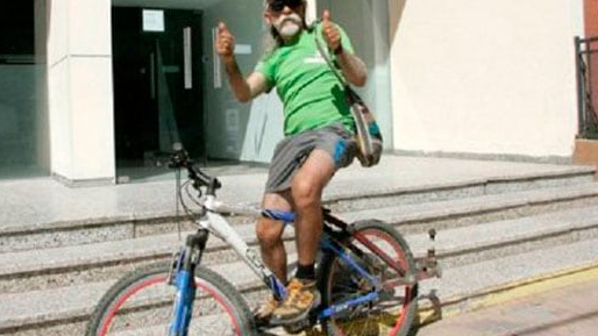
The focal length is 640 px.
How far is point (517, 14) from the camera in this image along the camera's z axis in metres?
7.97

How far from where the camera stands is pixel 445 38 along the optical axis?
353 inches

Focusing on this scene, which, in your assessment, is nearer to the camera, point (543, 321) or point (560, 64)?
point (543, 321)

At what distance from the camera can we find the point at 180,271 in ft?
9.31

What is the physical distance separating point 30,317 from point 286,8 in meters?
2.18

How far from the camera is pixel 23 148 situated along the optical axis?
25.1ft

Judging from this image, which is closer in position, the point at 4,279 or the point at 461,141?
the point at 4,279

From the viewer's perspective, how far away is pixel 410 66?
9.60 m

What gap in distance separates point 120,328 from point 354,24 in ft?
24.6

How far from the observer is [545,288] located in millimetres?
4862

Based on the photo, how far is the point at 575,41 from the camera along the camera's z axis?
24.4ft

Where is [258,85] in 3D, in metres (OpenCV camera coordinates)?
(-0.22, -0.45, 3.44)

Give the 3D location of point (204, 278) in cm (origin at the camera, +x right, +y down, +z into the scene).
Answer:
(-43, 50, 291)

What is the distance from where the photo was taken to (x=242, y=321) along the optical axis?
2.90 metres

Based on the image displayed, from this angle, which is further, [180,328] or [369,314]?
[369,314]

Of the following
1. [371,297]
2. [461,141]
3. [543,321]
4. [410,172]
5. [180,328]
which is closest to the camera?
[180,328]

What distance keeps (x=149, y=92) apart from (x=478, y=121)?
4438mm

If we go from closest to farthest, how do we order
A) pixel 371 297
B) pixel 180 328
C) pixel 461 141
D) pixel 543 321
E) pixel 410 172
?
pixel 180 328 < pixel 371 297 < pixel 543 321 < pixel 410 172 < pixel 461 141

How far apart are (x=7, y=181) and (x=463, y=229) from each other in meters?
5.26

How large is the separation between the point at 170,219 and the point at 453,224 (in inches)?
95.1

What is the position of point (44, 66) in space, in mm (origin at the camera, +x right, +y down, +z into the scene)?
(-3127, -1243, 7694)

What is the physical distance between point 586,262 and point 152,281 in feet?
12.2

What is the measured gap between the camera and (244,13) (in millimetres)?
8367
